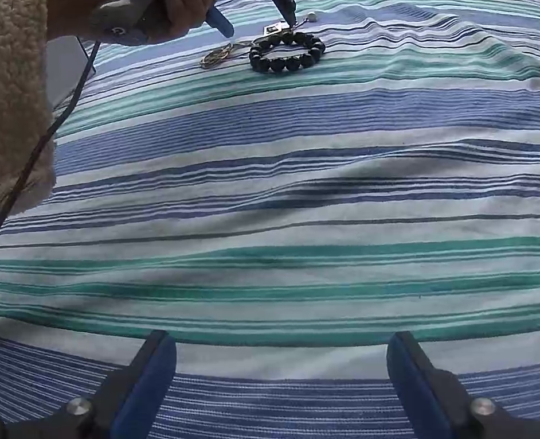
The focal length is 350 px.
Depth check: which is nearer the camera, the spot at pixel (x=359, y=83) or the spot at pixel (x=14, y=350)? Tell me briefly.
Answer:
Should be the spot at pixel (x=14, y=350).
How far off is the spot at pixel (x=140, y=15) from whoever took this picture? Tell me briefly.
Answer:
Estimated at 17.3 cm.
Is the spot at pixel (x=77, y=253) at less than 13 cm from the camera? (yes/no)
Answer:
No.
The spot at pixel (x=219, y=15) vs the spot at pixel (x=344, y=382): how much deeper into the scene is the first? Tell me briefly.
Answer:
by 21.0 cm
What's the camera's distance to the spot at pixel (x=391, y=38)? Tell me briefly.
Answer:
Depth: 29.3 cm.
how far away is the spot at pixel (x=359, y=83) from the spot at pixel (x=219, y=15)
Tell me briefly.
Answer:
It's about 18.9 cm.
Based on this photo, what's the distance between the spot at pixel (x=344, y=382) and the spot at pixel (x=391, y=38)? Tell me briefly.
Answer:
The distance is about 30.5 cm.
